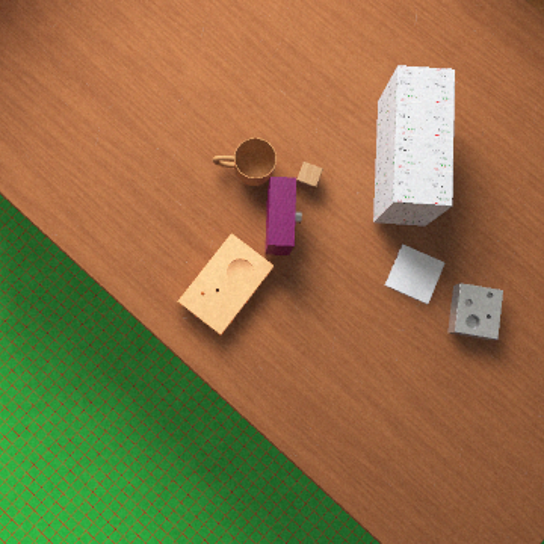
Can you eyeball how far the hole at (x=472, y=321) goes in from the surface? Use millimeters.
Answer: ~17 mm.
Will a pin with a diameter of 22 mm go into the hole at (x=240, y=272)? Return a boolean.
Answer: True
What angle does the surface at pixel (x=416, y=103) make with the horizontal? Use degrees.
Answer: ~0°.
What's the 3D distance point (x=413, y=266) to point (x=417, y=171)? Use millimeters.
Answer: ~194 mm.
